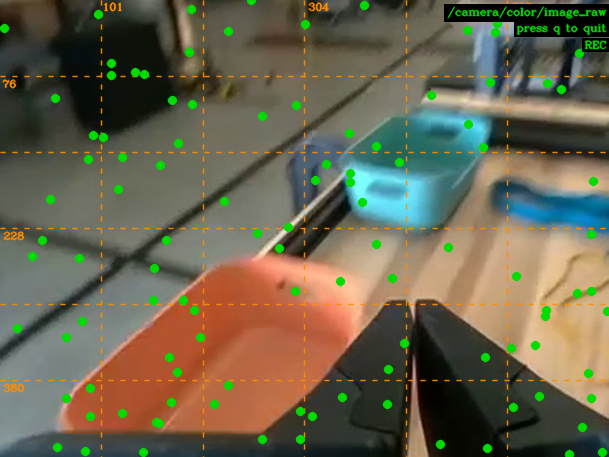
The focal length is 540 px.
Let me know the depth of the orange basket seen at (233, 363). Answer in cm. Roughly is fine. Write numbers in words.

Thirty-five centimetres.

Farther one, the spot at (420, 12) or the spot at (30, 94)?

The spot at (420, 12).

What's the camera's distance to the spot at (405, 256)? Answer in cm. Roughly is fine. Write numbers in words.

Forty-four centimetres.

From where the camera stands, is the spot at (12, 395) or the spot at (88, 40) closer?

The spot at (12, 395).

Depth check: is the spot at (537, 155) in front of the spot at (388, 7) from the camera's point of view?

Yes.

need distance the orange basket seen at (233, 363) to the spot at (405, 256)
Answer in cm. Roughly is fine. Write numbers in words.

Seventeen centimetres.

